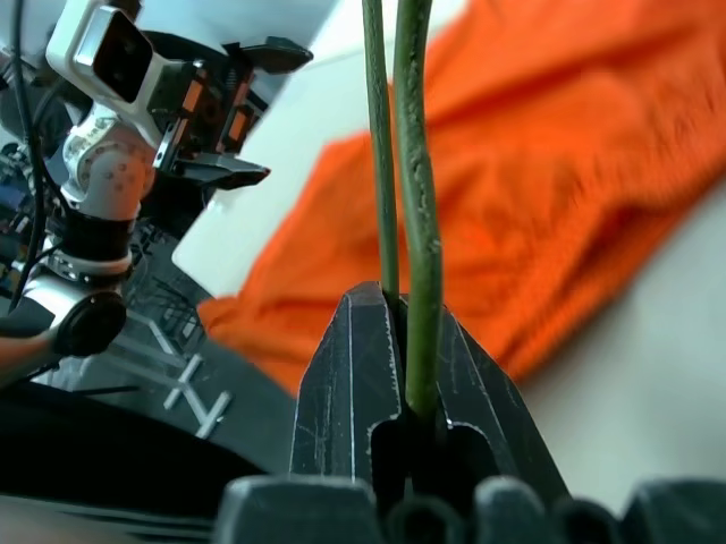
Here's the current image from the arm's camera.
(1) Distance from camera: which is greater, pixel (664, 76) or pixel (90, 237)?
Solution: pixel (90, 237)
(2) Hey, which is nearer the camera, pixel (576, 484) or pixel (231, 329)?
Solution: pixel (576, 484)
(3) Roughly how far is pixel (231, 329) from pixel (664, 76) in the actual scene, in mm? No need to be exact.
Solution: 376
